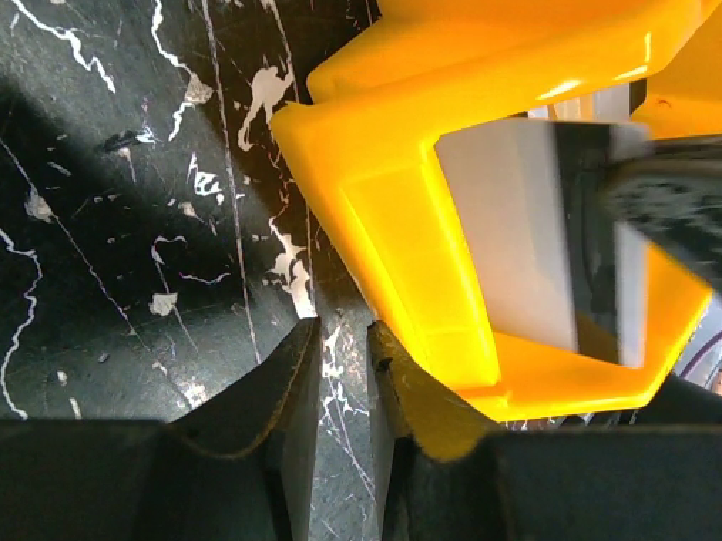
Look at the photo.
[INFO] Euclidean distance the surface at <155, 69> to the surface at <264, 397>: 6.9 cm.
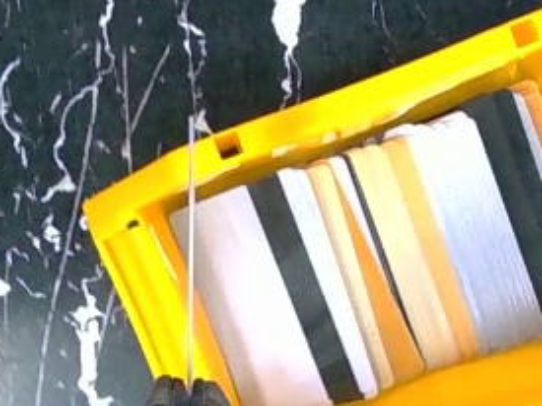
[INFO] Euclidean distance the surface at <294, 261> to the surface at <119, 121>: 8.8 cm.
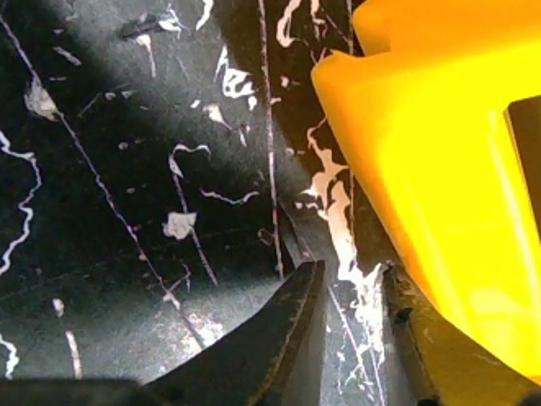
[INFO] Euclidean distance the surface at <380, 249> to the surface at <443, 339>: 7.5 cm.
